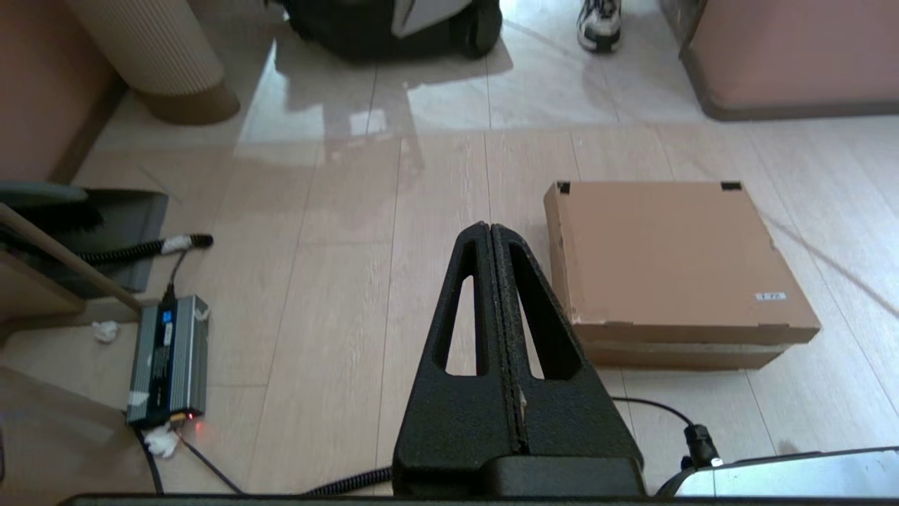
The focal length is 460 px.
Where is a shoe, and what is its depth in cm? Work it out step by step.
Position in the image: (604, 32)
Edges: (577, 26), (619, 26)
Apparent size = 619 - 577 = 42 px
True size ≈ 11.5 cm
Depth = focal length × true size / apparent size = 460 × 11.5 / 42 = 126.0 cm
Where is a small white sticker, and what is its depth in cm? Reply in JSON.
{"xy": [772, 296], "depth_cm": 66.1}
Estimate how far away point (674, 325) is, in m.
0.642
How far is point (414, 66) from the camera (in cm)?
126.7
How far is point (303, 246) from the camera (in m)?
0.959
